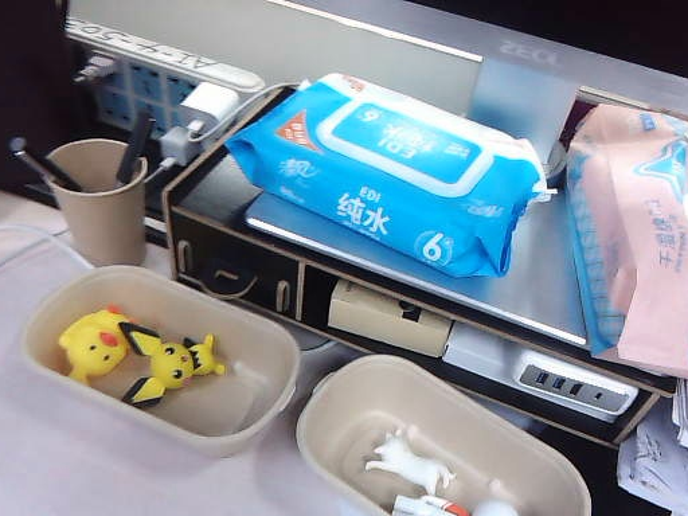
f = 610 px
The yellow duck at 94,343 has a depth from the camera of 43 cm.
At full length, the blue wipes pack at 419,178 measures close to 19 cm.
The z-distance from the camera to the blue wipes pack at 419,178 is 40 cm.
